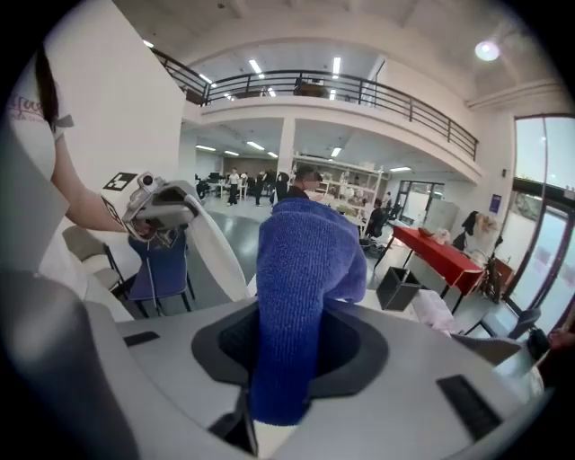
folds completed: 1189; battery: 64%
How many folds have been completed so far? So far, 1189 folds have been completed.
Can you tell if the cloth seen at 301,288 is closer to the camera than pixel 377,134? Yes
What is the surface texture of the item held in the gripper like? It has a ribbed, fuzzy texture like knitted or terry fabric.
i need the depth for pixel 185,140
(in feet) 11.4 ft
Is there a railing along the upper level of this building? Yes, there is.
how far away is pixel 354,140 from the camera in this shot
(in feet) 10.9 ft
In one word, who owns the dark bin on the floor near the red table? Unknown
Please compute the straight-line distance between the cloth seen at 301,288 and pixel 185,140. (in feet) 19.3 ft
